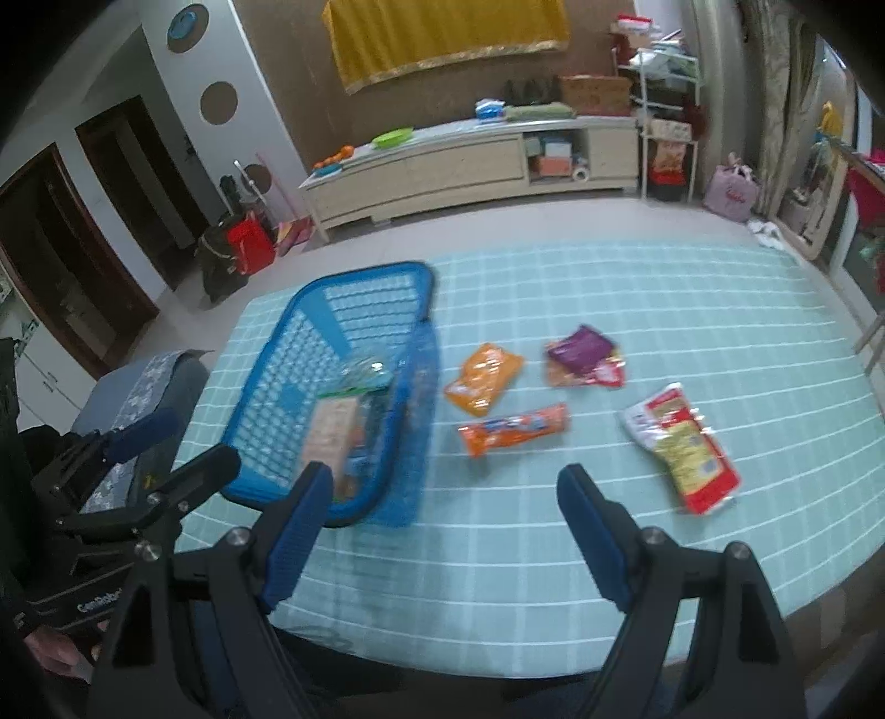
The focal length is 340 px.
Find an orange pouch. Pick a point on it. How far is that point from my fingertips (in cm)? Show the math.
Where the fingertips would meet: pixel (448, 469), depth ~ 12.9 cm
Orange pouch: pixel (484, 379), depth ~ 36.7 cm
Forward = object depth - fingertip depth = 36.7 - 12.9 = 23.8 cm
Right of the fingertips ~ 4.0 cm
Down from the fingertips ~ -3.3 cm
Straight-line distance = sqrt(forward**2 + right**2 + down**2) = sqrt(23.8**2 + 4.0**2 + (-3.3)**2) = 24.4 cm
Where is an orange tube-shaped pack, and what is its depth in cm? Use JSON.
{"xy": [514, 429], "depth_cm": 30.3}
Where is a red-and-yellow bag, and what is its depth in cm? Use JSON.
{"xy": [683, 448], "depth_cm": 26.4}
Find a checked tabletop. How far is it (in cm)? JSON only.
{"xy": [608, 288], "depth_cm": 41.7}
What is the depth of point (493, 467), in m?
0.314
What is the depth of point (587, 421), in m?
0.317
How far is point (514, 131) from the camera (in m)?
1.160
